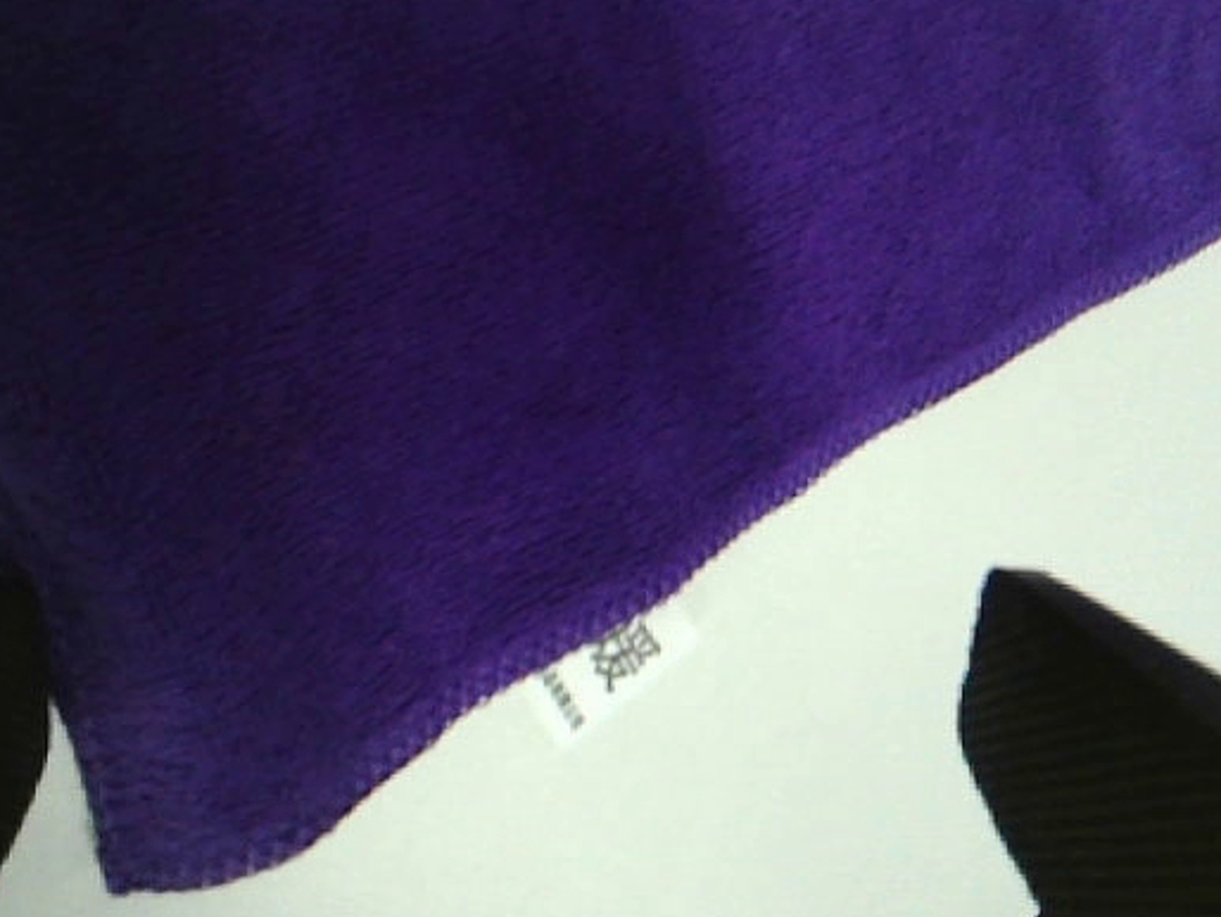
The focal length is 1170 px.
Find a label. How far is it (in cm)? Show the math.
Location: (614, 668)
Opposite edges: (539, 717), (692, 626)
Apparent span = √((692 - 539)² + (717 - 626)²) = 178 px
Real span ≈ 2.4 cm
Depth = focal length · real span / apparent span = 1170 · 2.4 / 178 = 15.8 cm
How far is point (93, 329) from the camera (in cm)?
10.7
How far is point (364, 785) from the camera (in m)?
0.133
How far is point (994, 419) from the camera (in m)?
0.179
